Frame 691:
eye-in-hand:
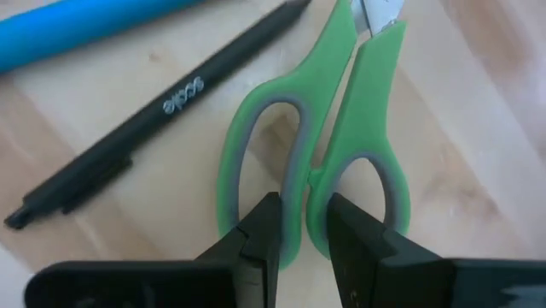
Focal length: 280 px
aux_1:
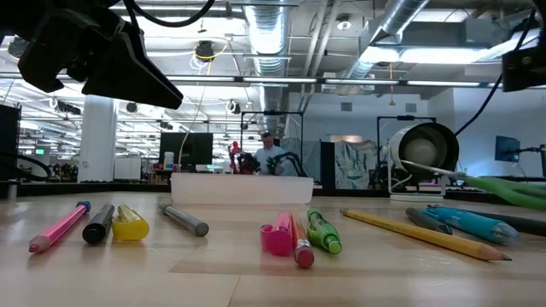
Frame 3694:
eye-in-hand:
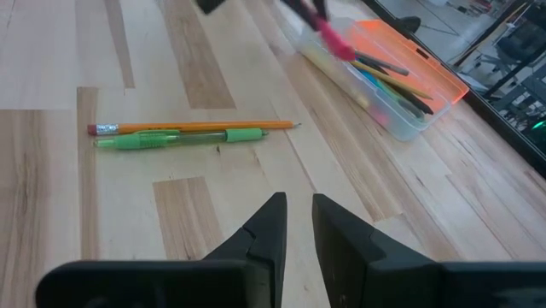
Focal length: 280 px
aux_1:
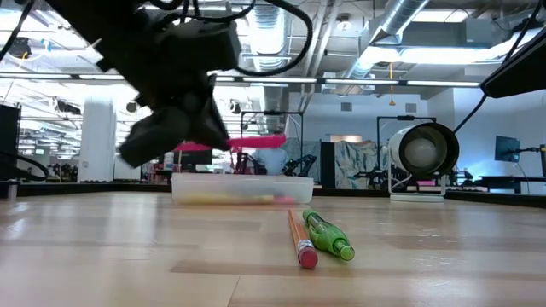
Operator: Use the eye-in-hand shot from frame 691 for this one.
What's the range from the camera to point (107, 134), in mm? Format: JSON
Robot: {"answer_mm": 107}
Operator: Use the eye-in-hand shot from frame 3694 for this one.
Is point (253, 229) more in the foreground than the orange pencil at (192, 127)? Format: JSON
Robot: {"answer": true}
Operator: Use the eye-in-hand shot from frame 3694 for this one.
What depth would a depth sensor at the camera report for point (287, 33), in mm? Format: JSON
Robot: {"answer_mm": 431}
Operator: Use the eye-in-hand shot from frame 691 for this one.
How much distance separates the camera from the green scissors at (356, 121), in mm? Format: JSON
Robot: {"answer_mm": 96}
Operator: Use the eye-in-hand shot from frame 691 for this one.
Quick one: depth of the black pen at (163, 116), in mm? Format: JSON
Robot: {"answer_mm": 107}
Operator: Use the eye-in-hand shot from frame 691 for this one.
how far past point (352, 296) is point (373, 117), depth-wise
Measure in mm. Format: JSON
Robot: {"answer_mm": 24}
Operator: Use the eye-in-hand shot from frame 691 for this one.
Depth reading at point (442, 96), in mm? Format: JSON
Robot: {"answer_mm": 147}
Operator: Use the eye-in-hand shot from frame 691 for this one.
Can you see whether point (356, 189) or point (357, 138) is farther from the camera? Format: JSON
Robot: {"answer": "point (356, 189)"}
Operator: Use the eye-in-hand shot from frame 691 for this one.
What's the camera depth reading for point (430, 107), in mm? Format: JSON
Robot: {"answer_mm": 145}
